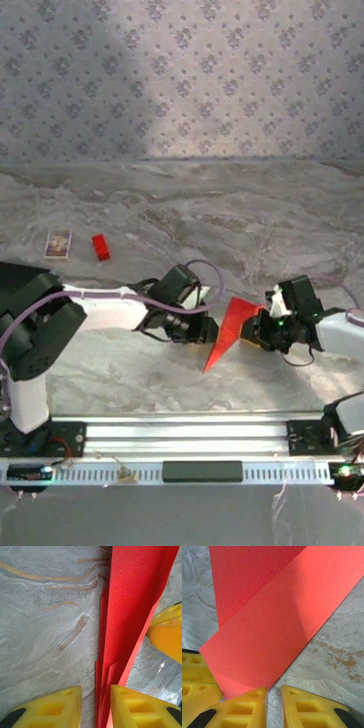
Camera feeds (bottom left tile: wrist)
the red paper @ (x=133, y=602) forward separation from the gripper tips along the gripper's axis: 0.035 m
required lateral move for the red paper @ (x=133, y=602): right
